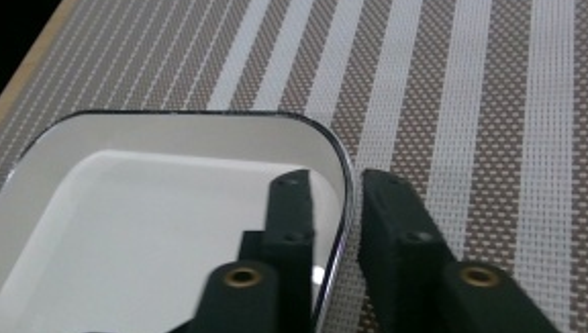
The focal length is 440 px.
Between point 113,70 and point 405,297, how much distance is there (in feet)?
0.658

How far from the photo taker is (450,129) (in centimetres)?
12.5

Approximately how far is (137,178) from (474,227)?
4.95 inches

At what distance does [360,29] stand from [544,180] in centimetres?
8.4

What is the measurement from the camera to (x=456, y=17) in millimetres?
144

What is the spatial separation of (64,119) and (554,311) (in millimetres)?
181

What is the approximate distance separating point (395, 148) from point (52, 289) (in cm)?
13.6

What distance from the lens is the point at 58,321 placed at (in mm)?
155

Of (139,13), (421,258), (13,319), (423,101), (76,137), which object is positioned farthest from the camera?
(139,13)

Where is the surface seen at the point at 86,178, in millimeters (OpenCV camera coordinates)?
(-89, 5, 190)

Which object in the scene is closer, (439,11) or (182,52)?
(439,11)

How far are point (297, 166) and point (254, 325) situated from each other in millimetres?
83

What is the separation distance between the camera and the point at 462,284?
0.210 feet

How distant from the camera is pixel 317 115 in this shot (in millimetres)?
150

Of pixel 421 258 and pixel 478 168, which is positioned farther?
pixel 478 168

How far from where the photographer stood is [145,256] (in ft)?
0.500

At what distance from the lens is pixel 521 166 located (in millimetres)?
111

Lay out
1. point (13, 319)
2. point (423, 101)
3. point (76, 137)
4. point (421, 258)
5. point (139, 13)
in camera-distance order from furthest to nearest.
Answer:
point (139, 13)
point (76, 137)
point (13, 319)
point (423, 101)
point (421, 258)

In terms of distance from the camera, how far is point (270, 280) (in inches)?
2.53

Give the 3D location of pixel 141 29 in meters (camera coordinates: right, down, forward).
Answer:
(-0.078, -0.071, 0.232)

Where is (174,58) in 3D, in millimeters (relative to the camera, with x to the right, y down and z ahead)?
(-55, -49, 205)

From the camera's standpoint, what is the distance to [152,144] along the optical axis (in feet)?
0.564

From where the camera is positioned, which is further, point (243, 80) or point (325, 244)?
point (243, 80)
